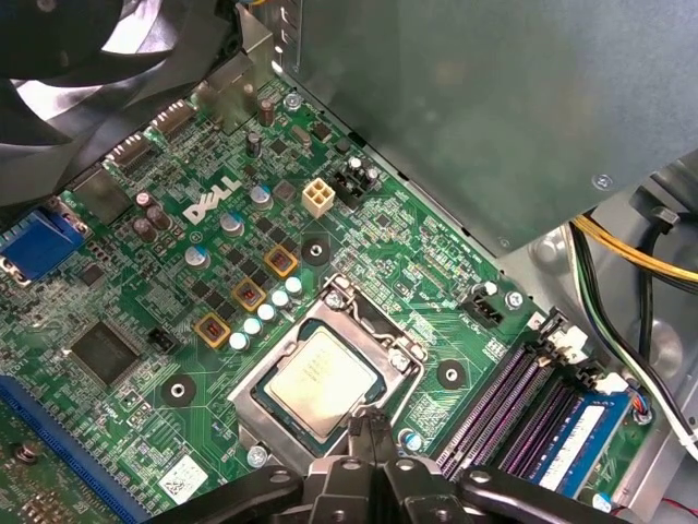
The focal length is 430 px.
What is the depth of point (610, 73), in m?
0.11
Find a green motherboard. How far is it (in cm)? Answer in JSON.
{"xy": [132, 294], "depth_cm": 16.6}
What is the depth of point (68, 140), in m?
0.12
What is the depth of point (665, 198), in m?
0.23
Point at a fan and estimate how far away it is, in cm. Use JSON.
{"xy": [112, 92], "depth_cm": 12.8}
